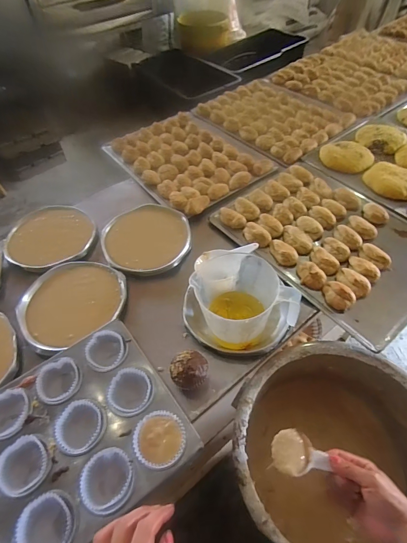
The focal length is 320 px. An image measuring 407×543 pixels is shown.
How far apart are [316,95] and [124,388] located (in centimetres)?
114.8

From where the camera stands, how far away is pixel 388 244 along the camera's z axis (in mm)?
718

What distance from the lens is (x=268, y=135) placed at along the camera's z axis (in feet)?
3.167

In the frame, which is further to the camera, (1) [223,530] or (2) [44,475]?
(1) [223,530]

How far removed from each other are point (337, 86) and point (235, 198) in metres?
0.729

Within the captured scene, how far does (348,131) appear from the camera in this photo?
0.963 metres

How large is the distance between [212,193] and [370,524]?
2.246 feet

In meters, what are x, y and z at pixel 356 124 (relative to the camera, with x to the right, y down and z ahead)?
(0.466, -0.448, 0.982)

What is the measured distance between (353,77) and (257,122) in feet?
1.596

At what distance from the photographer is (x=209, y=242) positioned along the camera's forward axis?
0.749 m

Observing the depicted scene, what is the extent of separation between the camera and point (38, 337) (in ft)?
1.955

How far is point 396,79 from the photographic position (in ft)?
3.839

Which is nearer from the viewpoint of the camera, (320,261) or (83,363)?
(83,363)

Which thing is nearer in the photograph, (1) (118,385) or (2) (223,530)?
(1) (118,385)

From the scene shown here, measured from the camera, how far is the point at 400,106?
107.3 cm

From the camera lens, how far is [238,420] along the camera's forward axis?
1.751 feet

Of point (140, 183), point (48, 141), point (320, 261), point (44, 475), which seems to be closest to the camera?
point (44, 475)

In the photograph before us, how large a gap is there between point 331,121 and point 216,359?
838 mm

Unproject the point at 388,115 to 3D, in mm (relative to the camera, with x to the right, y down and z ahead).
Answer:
(598, -504, 1039)

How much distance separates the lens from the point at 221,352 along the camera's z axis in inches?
22.55

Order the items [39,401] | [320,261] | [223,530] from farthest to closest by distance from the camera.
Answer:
[223,530], [320,261], [39,401]

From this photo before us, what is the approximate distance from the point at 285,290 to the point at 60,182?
241.3 cm

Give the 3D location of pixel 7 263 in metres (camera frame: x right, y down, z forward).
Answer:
(-0.431, -0.019, 0.710)
